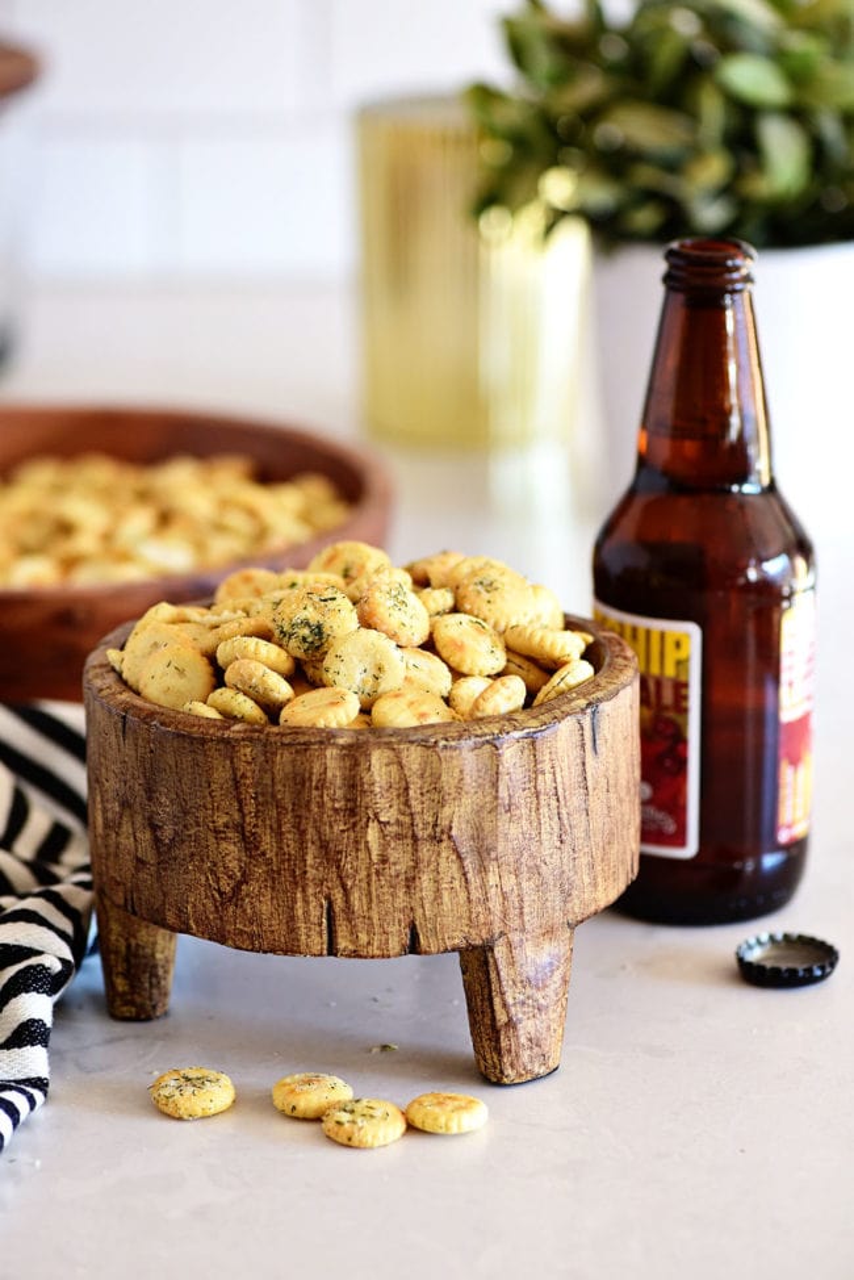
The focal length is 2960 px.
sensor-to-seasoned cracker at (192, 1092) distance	32.0 inches
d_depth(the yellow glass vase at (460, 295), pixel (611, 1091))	25.5 inches
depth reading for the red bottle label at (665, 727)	35.4 inches
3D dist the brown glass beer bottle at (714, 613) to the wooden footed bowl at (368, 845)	6.2 inches
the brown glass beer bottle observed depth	35.1 inches
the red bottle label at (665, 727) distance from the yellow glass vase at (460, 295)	24.0 inches
